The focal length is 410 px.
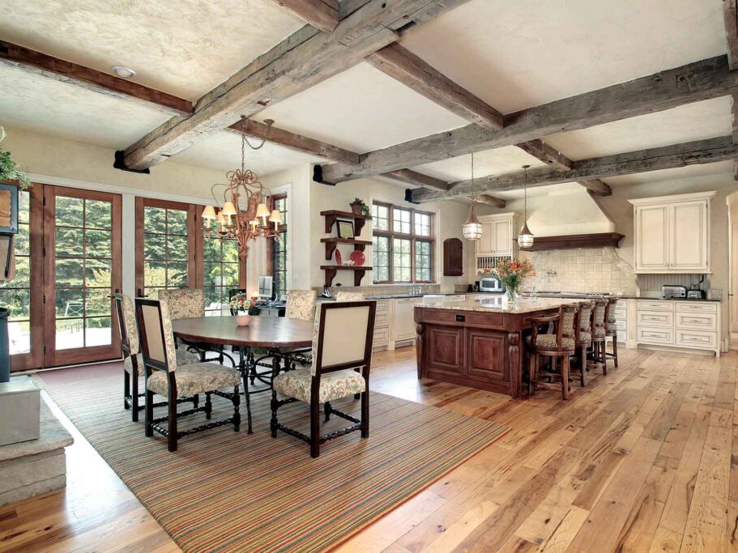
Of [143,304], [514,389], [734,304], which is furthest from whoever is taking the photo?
[734,304]

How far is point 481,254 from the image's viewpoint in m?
8.81

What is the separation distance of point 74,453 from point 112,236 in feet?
11.6

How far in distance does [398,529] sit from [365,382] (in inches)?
44.7

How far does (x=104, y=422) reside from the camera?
3.26 m

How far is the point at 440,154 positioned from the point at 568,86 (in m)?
1.53

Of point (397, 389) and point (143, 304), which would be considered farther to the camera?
point (397, 389)

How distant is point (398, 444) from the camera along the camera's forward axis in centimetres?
283

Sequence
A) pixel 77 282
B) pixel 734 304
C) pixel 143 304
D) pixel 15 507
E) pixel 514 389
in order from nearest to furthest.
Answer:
pixel 15 507 < pixel 143 304 < pixel 514 389 < pixel 77 282 < pixel 734 304

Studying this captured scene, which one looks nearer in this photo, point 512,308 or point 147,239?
point 512,308

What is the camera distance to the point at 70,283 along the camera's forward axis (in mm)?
5192

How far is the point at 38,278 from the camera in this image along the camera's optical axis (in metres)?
4.95

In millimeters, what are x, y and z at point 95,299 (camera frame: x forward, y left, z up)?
(5372, 3530, -293)

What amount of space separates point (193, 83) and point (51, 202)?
287cm

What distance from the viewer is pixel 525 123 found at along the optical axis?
153 inches

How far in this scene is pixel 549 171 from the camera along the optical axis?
5956mm

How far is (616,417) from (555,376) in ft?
3.09

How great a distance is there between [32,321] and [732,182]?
9.80 metres

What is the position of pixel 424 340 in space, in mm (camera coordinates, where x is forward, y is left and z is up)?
(4574, -629, -715)

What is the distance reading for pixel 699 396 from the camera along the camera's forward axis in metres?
3.94

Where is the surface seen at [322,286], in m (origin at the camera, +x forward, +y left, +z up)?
(6.03, 0.68, -0.14)

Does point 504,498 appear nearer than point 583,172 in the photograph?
Yes

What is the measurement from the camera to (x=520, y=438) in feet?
9.63
